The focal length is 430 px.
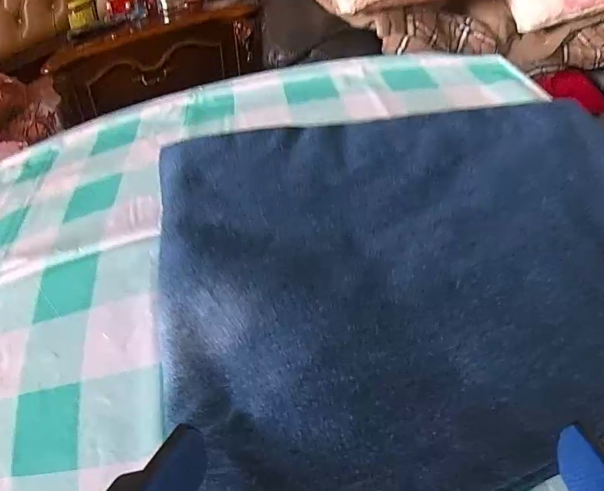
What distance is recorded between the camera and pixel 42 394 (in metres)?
0.23

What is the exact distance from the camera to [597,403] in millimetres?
152

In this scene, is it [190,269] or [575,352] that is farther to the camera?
[190,269]

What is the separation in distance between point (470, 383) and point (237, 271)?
0.14 m

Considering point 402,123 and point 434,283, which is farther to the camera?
point 402,123

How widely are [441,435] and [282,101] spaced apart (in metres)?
0.38

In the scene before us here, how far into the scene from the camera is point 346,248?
0.24 metres

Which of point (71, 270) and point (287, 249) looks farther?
point (71, 270)

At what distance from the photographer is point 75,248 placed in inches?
12.62

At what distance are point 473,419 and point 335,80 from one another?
1.367 feet

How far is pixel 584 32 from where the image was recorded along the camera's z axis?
66.7 cm

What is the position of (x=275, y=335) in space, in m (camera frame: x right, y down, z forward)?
(-0.014, 0.043, 0.206)

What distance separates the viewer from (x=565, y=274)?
202 mm

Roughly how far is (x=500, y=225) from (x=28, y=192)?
460 mm

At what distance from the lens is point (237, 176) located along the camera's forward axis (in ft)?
0.91

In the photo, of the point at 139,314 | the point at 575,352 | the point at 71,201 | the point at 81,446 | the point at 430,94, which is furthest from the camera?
the point at 430,94

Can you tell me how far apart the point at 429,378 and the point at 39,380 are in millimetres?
241

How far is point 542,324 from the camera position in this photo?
0.18 meters

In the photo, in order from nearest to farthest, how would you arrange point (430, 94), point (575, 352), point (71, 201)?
point (575, 352), point (71, 201), point (430, 94)

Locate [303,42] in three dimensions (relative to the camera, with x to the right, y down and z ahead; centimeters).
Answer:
(-1.2, -34.7, 68.0)

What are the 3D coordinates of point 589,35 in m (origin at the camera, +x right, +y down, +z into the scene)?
(0.555, -0.468, 0.666)

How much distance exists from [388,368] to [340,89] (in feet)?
1.17

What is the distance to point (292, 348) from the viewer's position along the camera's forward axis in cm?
19.9
